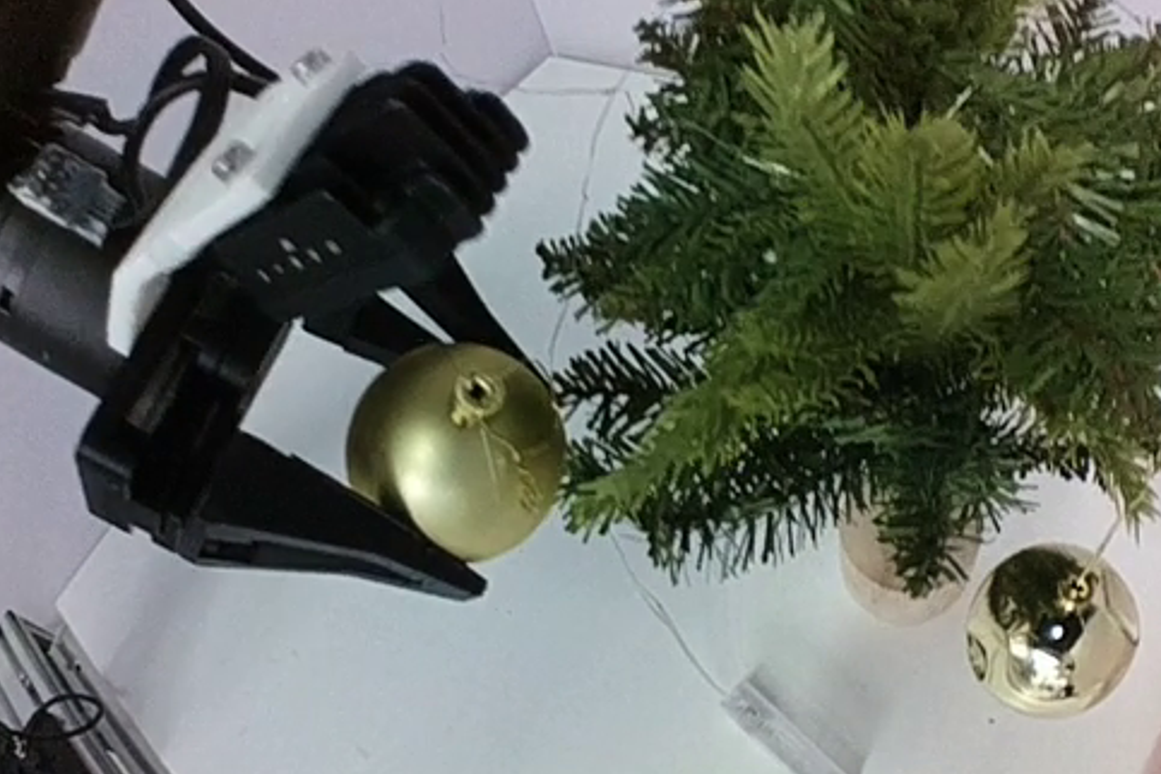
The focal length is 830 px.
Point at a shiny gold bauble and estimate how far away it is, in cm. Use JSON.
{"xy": [455, 443], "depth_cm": 18.7}
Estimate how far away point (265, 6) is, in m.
0.530
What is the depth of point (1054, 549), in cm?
23.7
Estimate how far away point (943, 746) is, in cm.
37.9
